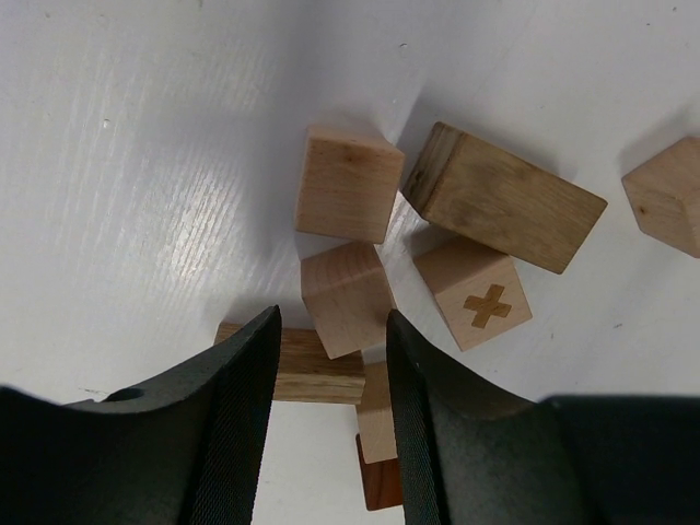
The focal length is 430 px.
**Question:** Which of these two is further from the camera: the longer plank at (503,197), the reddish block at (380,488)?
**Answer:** The reddish block.

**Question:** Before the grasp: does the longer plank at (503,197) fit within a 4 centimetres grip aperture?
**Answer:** Yes.

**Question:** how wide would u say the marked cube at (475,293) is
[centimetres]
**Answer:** Roughly 3.0 centimetres.

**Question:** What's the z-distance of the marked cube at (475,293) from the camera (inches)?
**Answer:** Roughly 6.0 inches.

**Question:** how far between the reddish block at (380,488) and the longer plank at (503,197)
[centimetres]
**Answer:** Roughly 13.5 centimetres.

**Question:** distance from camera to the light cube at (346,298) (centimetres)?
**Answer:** Roughly 14.5 centimetres.

